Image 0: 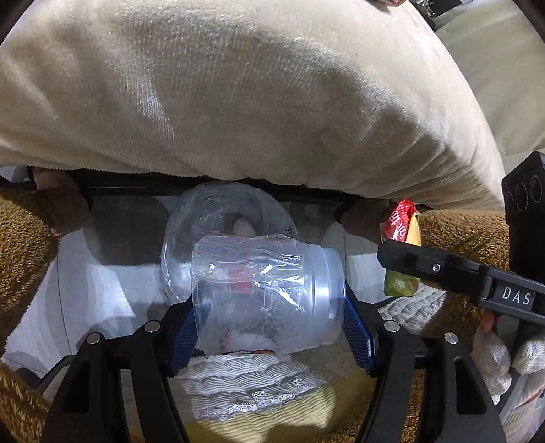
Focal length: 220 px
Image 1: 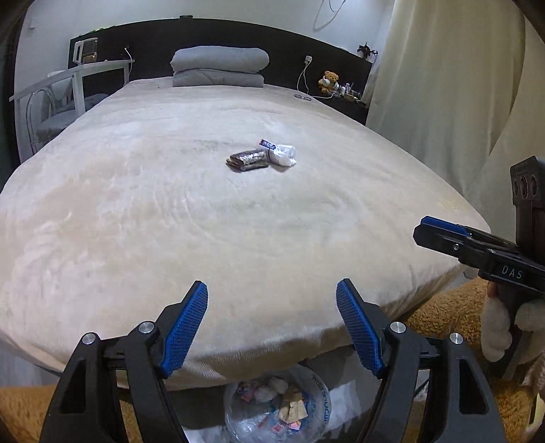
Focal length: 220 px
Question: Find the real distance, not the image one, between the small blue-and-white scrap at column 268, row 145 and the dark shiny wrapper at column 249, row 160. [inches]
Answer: 2.0

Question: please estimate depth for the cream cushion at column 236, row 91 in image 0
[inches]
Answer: 3.5

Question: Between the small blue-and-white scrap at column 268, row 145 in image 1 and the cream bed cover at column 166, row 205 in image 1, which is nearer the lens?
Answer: cream bed cover

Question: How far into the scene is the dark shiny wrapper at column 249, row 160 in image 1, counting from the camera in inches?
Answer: 13.8

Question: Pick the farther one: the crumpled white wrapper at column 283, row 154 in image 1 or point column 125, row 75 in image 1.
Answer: point column 125, row 75 in image 1

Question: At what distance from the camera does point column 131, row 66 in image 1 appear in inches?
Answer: 47.5

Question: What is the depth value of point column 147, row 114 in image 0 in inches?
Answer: 3.4

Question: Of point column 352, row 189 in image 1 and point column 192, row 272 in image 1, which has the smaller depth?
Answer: point column 192, row 272 in image 1

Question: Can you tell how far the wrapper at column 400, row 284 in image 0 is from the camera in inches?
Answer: 4.8

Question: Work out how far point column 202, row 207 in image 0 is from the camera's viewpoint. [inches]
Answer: 16.4

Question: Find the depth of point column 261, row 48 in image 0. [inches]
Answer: 2.7

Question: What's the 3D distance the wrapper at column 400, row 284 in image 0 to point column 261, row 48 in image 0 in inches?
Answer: 6.0

